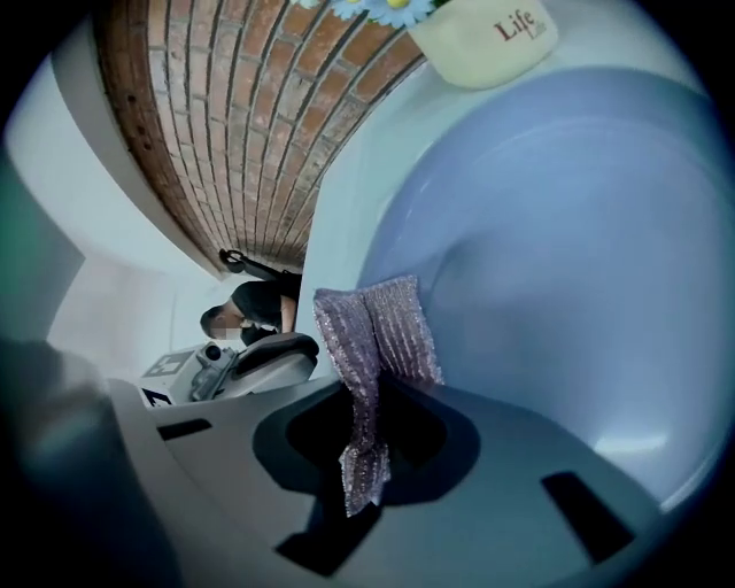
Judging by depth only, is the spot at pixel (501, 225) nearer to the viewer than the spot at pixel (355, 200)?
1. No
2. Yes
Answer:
2
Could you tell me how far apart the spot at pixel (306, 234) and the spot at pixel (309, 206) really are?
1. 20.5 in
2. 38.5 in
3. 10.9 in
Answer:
3
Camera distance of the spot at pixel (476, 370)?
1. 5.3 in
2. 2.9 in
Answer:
2
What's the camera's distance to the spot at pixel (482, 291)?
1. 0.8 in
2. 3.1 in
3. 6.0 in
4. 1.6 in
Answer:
2
